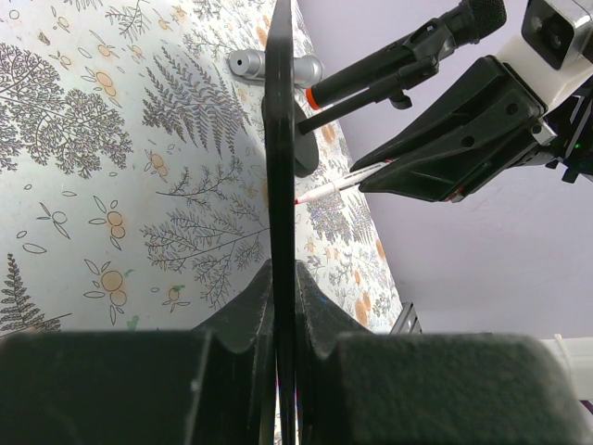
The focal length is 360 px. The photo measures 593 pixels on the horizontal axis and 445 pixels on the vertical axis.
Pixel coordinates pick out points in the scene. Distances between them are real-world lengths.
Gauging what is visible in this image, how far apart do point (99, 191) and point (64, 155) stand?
25 mm

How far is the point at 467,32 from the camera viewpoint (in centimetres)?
39.4

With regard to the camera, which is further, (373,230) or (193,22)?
(373,230)

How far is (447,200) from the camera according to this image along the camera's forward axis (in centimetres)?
30.5

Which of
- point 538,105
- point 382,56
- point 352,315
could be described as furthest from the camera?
point 352,315

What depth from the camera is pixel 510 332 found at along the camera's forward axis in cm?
68.6

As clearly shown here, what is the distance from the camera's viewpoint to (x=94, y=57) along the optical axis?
0.23 m

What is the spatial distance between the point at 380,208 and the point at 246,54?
1.516ft

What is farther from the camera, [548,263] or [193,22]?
[548,263]

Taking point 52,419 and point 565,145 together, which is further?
point 565,145

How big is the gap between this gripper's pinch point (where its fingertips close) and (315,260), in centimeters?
28.0

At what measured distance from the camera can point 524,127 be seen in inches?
9.72

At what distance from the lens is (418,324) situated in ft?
2.46

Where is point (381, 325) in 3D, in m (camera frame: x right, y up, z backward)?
(0.143, -0.155, -0.563)

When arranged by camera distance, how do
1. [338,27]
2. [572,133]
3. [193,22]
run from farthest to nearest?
[338,27] > [193,22] > [572,133]

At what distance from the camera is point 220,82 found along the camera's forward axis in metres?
0.36

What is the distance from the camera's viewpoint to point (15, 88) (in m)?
0.18

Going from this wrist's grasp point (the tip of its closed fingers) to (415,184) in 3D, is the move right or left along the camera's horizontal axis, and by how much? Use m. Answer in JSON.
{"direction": "right", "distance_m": 0.103}

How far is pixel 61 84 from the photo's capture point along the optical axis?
20.5 centimetres

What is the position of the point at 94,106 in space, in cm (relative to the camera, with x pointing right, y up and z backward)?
(-11.9, 7.3, -22.0)

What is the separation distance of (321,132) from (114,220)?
0.45m

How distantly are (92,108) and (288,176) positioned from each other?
0.19 metres

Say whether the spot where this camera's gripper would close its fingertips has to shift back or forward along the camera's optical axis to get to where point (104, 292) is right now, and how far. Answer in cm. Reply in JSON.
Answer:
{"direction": "forward", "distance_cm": 3.9}

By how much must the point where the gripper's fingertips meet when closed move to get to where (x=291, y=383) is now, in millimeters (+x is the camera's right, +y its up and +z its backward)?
(2, -28, 44)

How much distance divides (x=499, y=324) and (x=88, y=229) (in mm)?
742

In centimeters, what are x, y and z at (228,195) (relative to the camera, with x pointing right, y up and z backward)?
(-5.2, 2.6, -31.4)

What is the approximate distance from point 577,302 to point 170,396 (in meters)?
0.81
